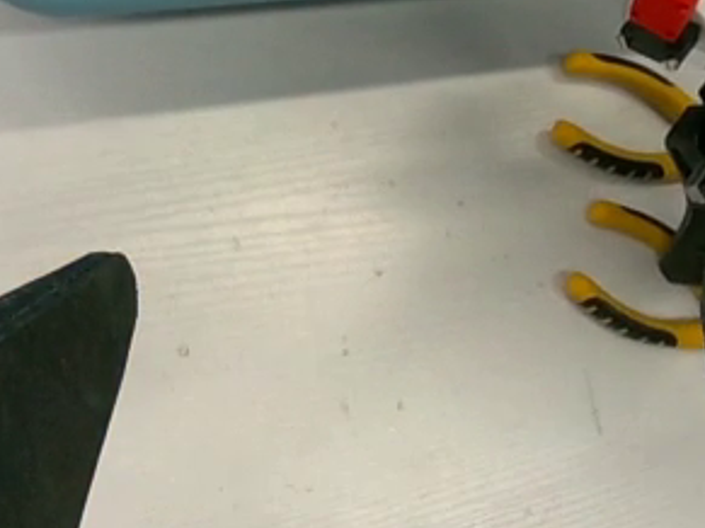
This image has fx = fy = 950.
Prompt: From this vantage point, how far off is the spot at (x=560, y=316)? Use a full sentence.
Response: By my estimate, the spot at (x=560, y=316) is 424 mm from the camera.

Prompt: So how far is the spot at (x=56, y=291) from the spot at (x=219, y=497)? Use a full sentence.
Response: Measured point to point, the spot at (x=56, y=291) and the spot at (x=219, y=497) are 263 mm apart.

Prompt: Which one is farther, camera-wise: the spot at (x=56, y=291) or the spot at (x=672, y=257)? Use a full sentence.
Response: Of the spot at (x=56, y=291) and the spot at (x=672, y=257), the camera is farther from the spot at (x=672, y=257).

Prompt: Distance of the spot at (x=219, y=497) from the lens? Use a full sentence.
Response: Along the camera's viewing axis, the spot at (x=219, y=497) is 378 mm out.

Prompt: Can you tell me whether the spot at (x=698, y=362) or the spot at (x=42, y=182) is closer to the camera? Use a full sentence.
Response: From the camera's viewpoint, the closer of the spot at (x=698, y=362) and the spot at (x=42, y=182) is the spot at (x=42, y=182).

